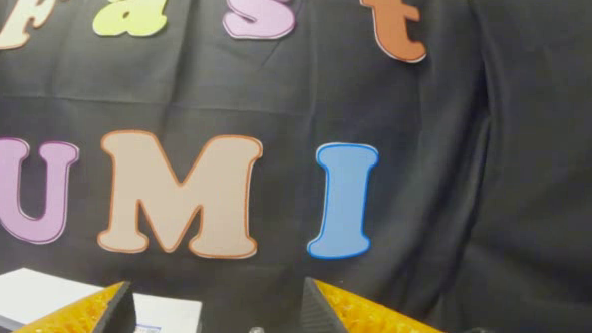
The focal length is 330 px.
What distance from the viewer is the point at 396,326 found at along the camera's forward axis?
0.337 ft

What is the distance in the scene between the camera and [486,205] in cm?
75.9

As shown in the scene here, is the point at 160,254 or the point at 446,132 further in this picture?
the point at 446,132

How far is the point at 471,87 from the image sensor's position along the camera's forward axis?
79.6 centimetres

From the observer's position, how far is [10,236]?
545 mm

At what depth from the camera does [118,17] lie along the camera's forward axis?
66.2 centimetres

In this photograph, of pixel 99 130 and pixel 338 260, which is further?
pixel 338 260

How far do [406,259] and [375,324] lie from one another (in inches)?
29.17

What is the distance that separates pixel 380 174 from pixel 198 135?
1.458ft

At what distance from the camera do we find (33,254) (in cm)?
55.7

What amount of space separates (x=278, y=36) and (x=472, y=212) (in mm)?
741

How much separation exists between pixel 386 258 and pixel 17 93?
42.49 inches

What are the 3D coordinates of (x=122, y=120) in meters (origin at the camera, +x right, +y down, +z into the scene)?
(-0.388, -0.117, 0.641)

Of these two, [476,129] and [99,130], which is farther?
[476,129]

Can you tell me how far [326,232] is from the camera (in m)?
0.73

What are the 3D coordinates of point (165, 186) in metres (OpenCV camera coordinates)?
(-0.281, 0.051, 0.651)

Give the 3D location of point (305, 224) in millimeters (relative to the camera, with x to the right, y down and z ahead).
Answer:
(25, 148, 720)

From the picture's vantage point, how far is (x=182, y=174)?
665 mm

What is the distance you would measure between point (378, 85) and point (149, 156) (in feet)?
1.94

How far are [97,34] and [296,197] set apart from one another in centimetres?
68.8

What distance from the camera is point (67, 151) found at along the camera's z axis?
1.954 ft
